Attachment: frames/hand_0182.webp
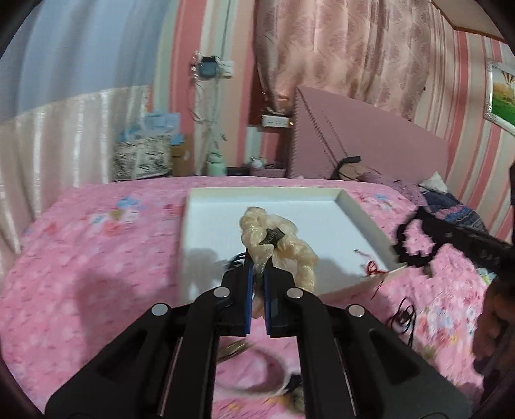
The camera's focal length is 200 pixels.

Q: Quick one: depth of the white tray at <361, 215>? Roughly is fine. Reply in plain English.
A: Depth: 14 inches.
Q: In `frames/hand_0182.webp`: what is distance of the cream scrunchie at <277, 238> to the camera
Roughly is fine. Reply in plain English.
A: Looks like 5 inches.
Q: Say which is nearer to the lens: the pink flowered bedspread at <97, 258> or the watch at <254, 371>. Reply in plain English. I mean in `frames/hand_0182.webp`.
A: It looks like the watch is nearer.
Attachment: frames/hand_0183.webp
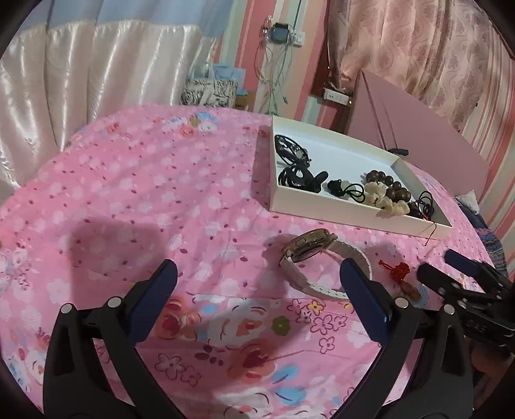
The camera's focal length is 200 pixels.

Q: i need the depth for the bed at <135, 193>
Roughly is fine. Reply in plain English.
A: It's roughly 7 inches from the lens.
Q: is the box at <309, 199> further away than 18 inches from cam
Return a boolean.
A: False
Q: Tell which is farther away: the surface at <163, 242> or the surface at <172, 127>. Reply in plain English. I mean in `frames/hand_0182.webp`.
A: the surface at <172, 127>
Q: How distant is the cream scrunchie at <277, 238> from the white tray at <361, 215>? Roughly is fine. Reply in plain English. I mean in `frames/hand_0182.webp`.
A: It comes to 12 inches.
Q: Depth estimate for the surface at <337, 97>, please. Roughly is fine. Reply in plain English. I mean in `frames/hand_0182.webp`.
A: Its depth is about 38 inches.
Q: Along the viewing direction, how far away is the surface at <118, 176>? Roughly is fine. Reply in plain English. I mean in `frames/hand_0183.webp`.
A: The depth is 7 inches.
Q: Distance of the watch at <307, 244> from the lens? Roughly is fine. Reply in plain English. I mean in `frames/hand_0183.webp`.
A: 6 inches or so.
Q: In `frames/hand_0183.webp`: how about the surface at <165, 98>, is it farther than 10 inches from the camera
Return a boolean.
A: True
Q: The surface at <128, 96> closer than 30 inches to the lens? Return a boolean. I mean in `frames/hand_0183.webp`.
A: True
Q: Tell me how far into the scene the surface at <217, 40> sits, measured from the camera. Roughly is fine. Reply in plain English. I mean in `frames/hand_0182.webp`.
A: 29 inches.
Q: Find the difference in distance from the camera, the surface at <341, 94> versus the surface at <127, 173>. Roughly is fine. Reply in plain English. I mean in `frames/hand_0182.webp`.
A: Just about 16 inches.
